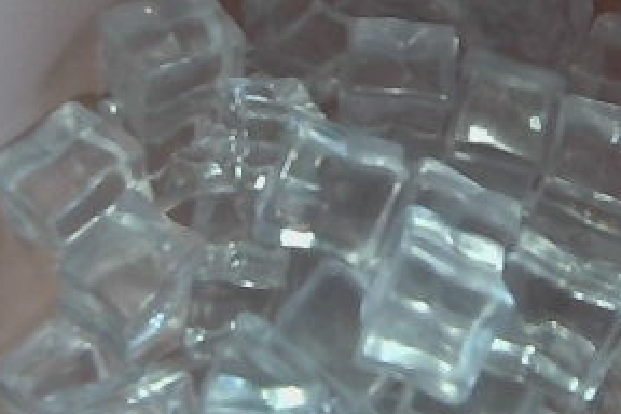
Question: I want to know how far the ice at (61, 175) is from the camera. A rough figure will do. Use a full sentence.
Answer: The distance between the lens and the ice at (61, 175) is 20 cm.

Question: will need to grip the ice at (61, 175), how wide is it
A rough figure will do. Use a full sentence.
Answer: To fit around the ice at (61, 175), the fingers should spread 3 cm.

